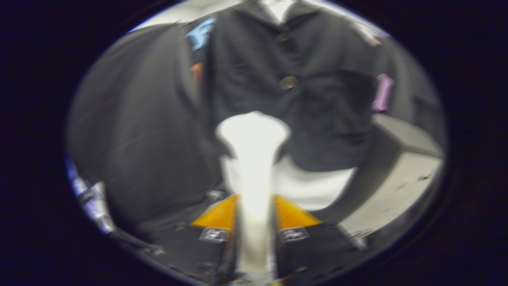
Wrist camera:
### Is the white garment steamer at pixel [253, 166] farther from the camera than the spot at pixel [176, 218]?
No

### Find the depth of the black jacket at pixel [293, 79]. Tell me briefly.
Roughly 0.199m.

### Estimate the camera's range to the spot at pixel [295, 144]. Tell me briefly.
Around 0.254m.

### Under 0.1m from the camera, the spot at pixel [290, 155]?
No

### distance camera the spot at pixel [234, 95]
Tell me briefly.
About 0.249m.

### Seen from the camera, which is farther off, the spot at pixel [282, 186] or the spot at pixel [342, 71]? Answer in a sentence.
The spot at pixel [282, 186], it's more distant.

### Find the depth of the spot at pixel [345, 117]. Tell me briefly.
Somewhere near 0.206m.

